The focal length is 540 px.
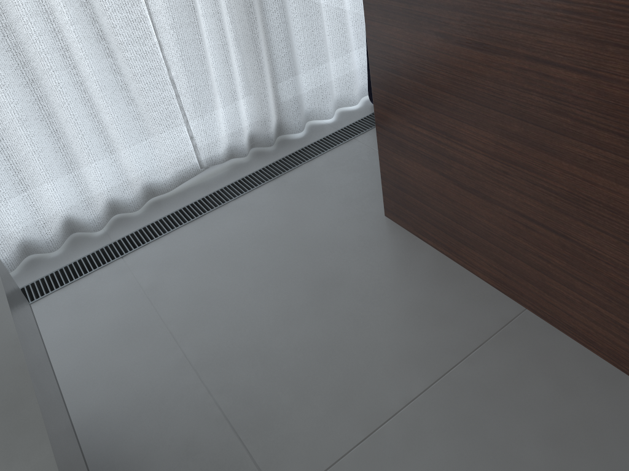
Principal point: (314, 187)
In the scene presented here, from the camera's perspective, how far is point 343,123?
2460mm

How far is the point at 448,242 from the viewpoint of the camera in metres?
1.63

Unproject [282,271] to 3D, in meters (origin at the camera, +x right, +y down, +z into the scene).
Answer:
(-0.10, 0.27, 1.73)

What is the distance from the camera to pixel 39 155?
187 cm

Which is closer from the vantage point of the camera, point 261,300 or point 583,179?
point 583,179

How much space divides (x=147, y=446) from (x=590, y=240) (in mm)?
1133

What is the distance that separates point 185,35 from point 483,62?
117cm

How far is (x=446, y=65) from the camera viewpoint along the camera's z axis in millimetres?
1307

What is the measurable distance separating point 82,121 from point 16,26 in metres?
0.37

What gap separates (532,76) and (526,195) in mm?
302

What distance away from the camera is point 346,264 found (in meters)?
1.71

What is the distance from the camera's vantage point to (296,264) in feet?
5.75

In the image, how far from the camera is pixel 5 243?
188 centimetres

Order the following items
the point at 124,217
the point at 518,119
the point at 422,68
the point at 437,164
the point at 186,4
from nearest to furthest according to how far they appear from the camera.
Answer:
1. the point at 518,119
2. the point at 422,68
3. the point at 437,164
4. the point at 186,4
5. the point at 124,217

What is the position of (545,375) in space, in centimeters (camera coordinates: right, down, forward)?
(55, 45, 130)

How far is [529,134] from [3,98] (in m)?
1.58

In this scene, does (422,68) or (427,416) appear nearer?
(427,416)

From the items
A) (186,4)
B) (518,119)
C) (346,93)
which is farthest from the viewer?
(346,93)

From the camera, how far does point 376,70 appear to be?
1.54m

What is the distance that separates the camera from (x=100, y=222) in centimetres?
204

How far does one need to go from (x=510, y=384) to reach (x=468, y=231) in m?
0.42

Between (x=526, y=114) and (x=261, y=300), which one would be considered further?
(x=261, y=300)

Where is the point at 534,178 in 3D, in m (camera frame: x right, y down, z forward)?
(0.50, -0.02, 1.23)
